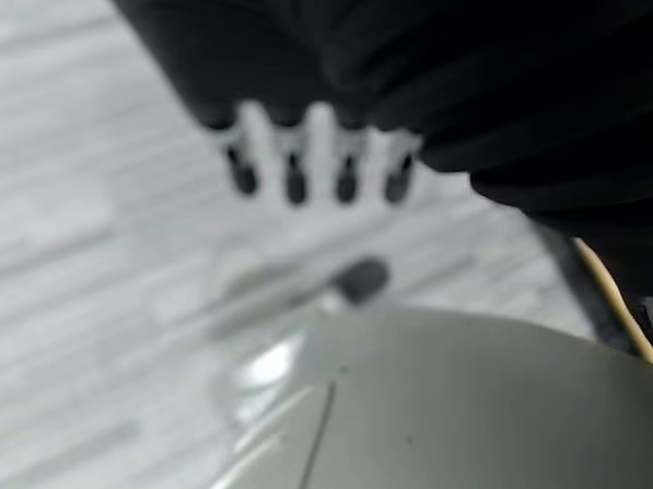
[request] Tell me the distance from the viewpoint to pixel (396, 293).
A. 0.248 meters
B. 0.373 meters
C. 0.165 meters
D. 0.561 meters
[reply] D
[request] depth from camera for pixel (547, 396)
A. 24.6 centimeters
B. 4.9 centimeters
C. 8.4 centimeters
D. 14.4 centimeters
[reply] D
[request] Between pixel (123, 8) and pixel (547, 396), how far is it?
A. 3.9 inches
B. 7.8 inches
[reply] B
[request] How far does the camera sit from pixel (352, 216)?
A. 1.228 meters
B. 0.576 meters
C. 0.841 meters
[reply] B
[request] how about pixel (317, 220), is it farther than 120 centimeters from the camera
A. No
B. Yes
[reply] A
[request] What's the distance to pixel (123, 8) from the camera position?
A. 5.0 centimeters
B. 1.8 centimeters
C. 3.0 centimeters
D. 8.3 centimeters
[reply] D
